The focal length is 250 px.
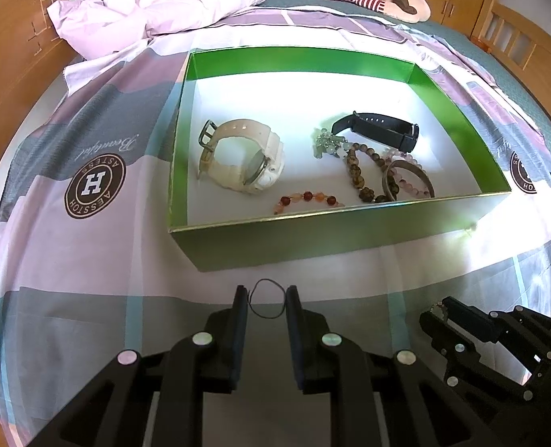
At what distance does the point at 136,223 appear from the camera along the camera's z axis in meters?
0.189

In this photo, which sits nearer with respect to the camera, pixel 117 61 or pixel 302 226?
pixel 302 226

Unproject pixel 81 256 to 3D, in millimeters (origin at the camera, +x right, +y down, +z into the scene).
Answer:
(-175, 29, 171)

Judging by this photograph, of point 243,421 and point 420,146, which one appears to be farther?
point 420,146

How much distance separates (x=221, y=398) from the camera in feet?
0.443

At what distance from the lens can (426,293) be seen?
0.177 m

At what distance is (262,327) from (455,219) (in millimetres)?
180

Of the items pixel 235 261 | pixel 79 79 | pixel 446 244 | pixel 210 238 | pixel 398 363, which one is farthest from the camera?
pixel 79 79

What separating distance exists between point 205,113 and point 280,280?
7.94 inches

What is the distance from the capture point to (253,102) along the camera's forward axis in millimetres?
266

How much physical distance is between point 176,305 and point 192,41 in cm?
47.2

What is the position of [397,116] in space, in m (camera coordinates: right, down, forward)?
(0.165, -0.145, 0.281)

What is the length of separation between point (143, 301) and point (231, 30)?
52.5 cm

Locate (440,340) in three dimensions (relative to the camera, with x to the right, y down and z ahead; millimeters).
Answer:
(114, 78, 126)

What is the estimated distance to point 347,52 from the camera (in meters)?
0.223

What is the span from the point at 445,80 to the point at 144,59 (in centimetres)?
58.2

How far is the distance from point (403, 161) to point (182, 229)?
219mm

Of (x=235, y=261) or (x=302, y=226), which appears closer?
(x=302, y=226)

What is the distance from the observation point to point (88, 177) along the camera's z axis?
0.688 feet

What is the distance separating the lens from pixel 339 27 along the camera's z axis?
1.476ft

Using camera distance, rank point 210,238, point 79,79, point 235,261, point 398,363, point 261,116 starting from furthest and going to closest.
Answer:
1. point 79,79
2. point 261,116
3. point 235,261
4. point 210,238
5. point 398,363

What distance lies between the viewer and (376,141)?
0.250 meters

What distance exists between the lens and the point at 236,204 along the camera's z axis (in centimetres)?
20.3
